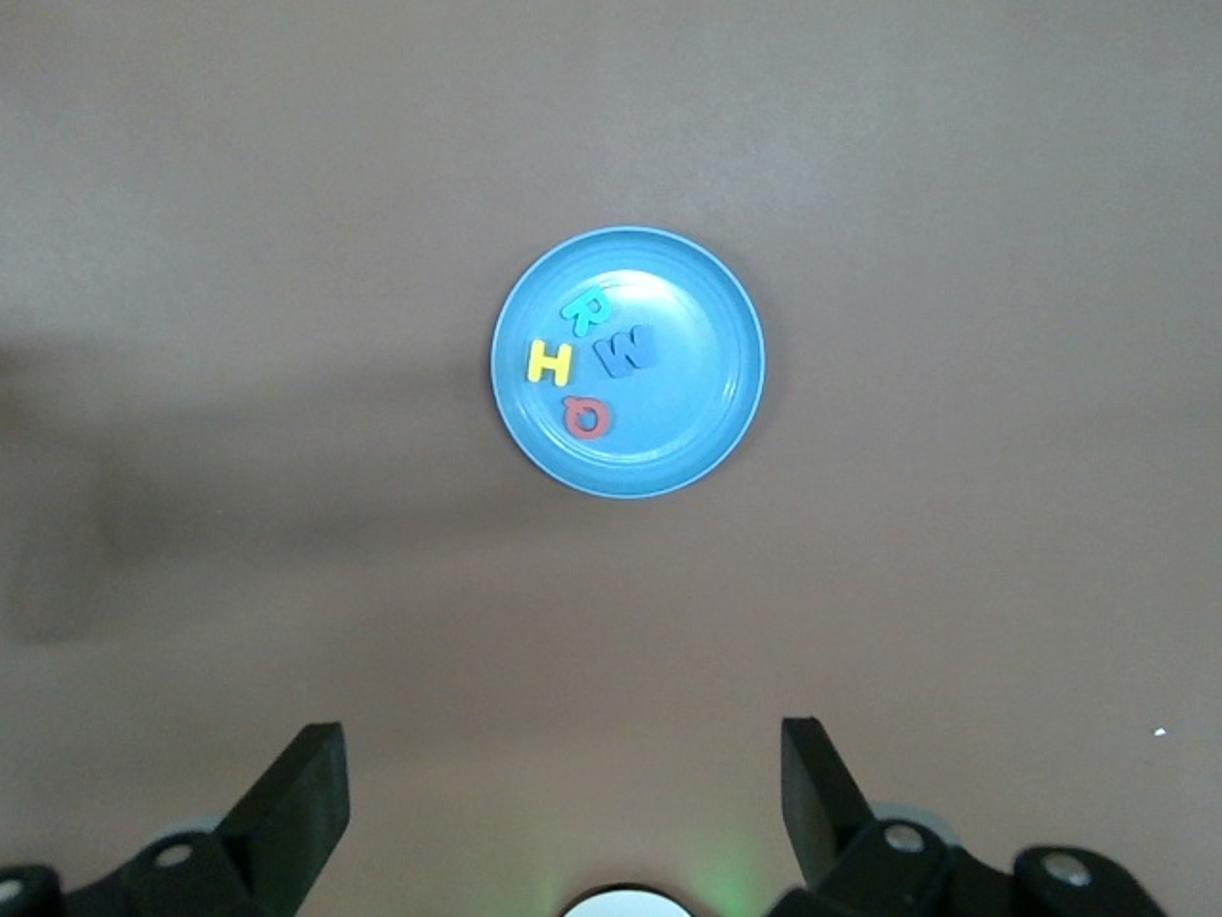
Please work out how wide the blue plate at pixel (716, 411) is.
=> The blue plate at pixel (716, 411) is roughly 19.9 centimeters across.
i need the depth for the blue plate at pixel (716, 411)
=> The range from the camera to the blue plate at pixel (716, 411) is 55.4 centimeters.
